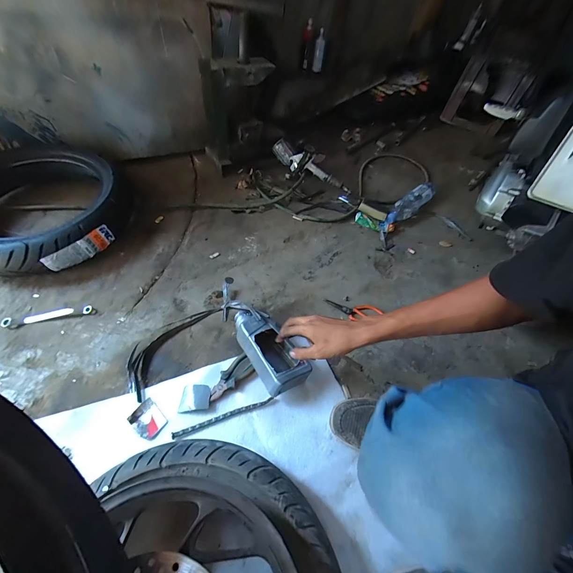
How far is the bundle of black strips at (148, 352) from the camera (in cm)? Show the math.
Edges: (220, 307), (137, 402)
Real size: about 30.7 cm
Size in the image = sqrt((220 - 137)^2 + (402 - 307)^2) = 126 px
Focal length: about 280 px
Distance = focal length * real size / size in the image = 280 * 30.7 / 126 = 68.2 cm
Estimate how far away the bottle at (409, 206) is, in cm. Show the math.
Edges: (384, 222), (432, 185)
Real size: about 22.1 cm
Size in the image = sqrt((432 - 384)^2 + (222 - 185)^2) = 61 px
Distance = focal length * real size / size in the image = 280 * 22.1 / 61 = 101.4 cm
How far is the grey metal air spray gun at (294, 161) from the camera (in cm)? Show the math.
Edges: (275, 143), (348, 194)
Real size: about 34.6 cm
Size in the image = sqrt((348 - 275)^2 + (194 - 143)^2) = 89 px
Distance = focal length * real size / size in the image = 280 * 34.6 / 89 = 108.9 cm
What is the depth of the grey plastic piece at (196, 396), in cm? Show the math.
Edges: (180, 399), (210, 398)
Real size: about 6.4 cm
Size in the image = sqrt((210 - 180)^2 + (399 - 398)^2) = 30 px
Distance = focal length * real size / size in the image = 280 * 6.4 / 30 = 59.7 cm
